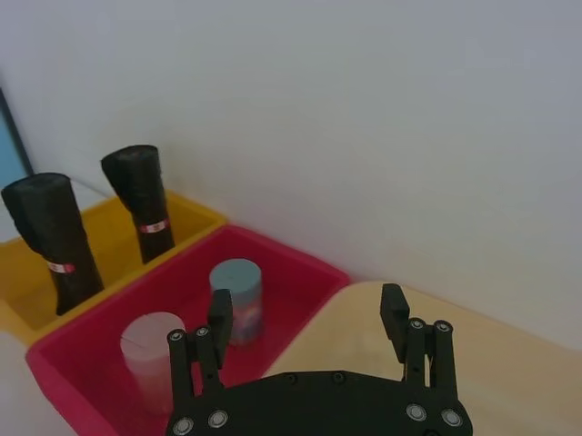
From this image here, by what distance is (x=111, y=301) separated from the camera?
337mm

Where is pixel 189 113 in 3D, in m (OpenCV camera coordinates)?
(-0.124, -0.126, 0.433)

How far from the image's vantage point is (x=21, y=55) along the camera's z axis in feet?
2.060

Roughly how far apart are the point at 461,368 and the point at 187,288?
29.8 cm

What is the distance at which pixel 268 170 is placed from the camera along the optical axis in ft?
1.298

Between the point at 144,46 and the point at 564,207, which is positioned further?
the point at 144,46

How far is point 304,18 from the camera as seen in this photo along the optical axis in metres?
0.296

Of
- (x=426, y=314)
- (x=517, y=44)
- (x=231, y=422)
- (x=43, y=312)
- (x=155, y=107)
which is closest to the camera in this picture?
(x=231, y=422)

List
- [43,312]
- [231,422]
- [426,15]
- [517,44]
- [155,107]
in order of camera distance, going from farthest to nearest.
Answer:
[155,107], [43,312], [426,15], [517,44], [231,422]

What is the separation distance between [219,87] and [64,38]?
1.053ft

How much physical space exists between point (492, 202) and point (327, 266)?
17.0 cm

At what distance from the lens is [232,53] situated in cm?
35.6

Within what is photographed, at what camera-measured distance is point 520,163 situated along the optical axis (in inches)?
9.85

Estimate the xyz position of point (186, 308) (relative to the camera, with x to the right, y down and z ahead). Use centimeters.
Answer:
(-12.2, 10.6, 41.6)

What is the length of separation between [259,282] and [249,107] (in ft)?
0.593

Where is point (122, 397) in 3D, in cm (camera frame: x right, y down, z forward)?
(-15.6, 16.6, 32.6)

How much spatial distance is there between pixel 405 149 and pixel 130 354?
0.271 m

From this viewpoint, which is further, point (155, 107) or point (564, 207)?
point (155, 107)

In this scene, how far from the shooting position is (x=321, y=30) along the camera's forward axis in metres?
0.292

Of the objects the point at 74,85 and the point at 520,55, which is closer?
the point at 520,55

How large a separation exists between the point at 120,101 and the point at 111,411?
0.400 metres

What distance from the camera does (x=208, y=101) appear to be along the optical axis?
405mm

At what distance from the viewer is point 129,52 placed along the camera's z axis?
1.474 ft
